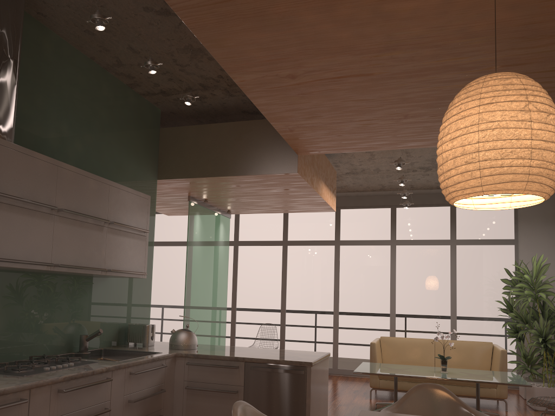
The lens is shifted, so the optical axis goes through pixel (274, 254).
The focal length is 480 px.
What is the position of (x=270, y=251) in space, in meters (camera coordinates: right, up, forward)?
(-0.08, 0.07, 9.36)

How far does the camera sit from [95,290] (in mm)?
4187

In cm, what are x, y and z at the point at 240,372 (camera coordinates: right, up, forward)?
(-28, -97, 393)

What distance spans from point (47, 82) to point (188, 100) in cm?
107

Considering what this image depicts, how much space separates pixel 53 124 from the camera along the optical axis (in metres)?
3.71

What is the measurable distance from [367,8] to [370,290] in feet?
22.3

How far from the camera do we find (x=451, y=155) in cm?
166

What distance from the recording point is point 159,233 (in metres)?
10.1

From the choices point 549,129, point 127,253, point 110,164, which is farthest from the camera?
point 110,164

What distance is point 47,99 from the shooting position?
3649mm

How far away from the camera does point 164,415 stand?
12.9 feet

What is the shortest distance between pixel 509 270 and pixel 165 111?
242 inches

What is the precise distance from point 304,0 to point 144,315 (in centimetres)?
356

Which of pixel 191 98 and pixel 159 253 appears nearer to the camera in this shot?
pixel 191 98

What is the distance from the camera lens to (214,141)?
4997mm

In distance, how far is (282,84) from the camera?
314 cm

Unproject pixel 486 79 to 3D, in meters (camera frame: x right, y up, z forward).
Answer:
(0.73, 0.60, 1.64)

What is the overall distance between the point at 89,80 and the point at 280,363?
289cm

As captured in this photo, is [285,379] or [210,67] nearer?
[285,379]

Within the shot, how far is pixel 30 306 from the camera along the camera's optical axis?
11.5 feet

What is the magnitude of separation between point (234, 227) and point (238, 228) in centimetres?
10

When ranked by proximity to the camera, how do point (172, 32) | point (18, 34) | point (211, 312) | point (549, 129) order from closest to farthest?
point (549, 129), point (18, 34), point (172, 32), point (211, 312)

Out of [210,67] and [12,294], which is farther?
[210,67]
